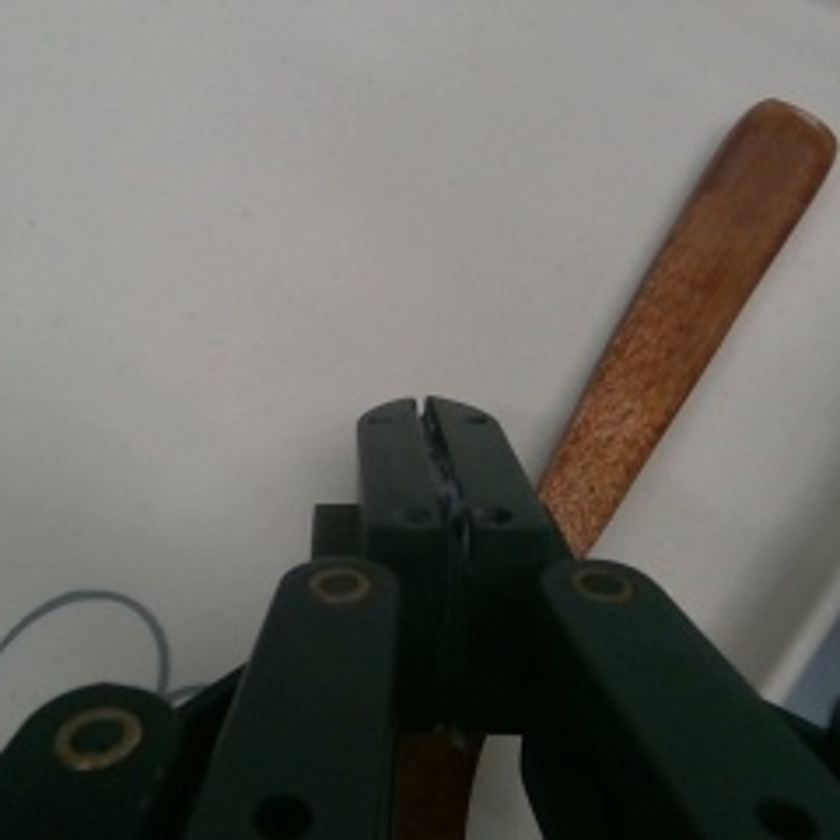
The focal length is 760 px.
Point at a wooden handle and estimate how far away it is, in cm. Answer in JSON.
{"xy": [775, 152], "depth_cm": 12.1}
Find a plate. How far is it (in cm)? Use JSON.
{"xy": [50, 250], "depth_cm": 13.5}
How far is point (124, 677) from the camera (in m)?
0.11
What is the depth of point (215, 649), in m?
0.11
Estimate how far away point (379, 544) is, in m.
0.07
